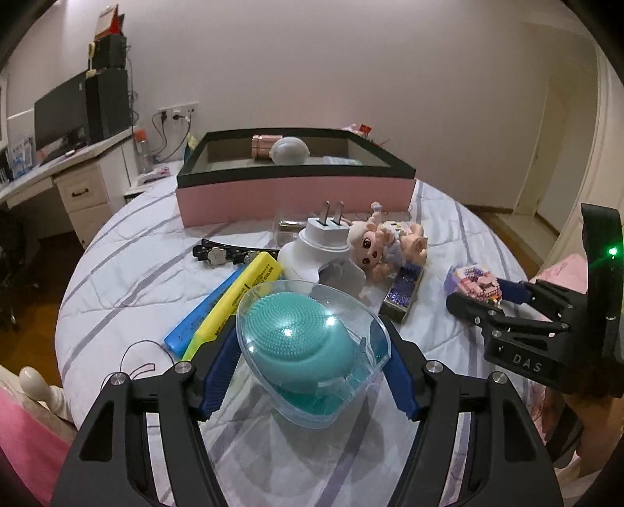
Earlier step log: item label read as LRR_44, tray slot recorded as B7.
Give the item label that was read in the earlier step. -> The item label was LRR_44.
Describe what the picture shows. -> A wrist-view photo shows black gripper jaws around a clear container with a teal item inside, above a cluttered round table in a room with a desk and monitor.
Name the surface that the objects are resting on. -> A round table with a white quilted cover
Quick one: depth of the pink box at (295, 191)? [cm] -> ~24.6 centimetres
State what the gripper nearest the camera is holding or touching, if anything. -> A clear plastic container with a teal item inside
